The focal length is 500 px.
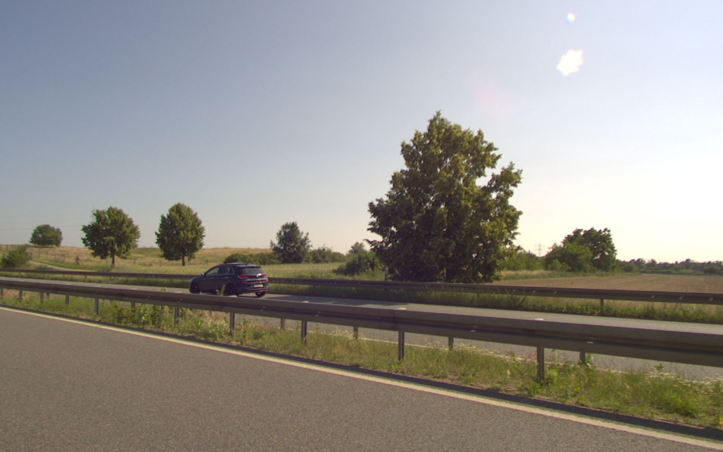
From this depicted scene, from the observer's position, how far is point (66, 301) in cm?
1531

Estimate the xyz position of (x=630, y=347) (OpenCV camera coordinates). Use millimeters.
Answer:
(2675, 1180, 5112)

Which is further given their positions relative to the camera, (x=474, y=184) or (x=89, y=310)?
(x=474, y=184)

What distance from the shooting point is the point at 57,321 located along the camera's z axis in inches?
461

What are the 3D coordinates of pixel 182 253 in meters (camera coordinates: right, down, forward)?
(-24.83, 3.67, 67.38)

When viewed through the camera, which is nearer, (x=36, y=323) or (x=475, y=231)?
(x=36, y=323)

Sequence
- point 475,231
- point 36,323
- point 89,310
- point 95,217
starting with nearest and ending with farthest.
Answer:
1. point 36,323
2. point 89,310
3. point 475,231
4. point 95,217

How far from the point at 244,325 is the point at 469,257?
12235 millimetres

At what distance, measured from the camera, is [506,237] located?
21.4m

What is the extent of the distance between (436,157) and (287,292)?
333 inches

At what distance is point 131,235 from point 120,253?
3.00 m

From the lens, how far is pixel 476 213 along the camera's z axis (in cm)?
2326

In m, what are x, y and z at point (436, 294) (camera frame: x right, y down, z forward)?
(2.80, 2.51, 18.79)

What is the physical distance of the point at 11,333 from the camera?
9.53 meters

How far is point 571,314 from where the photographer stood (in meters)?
15.6

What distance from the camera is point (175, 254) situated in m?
64.9

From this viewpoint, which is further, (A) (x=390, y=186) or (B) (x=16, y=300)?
(A) (x=390, y=186)

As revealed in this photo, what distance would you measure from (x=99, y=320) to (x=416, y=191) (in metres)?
14.6

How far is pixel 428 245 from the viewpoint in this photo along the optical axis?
2217cm

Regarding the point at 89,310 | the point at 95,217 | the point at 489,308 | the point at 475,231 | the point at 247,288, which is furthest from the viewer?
the point at 95,217

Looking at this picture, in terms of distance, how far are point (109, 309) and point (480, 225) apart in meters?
14.4

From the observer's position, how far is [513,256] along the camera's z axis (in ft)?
70.1

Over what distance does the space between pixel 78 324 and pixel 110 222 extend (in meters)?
51.5
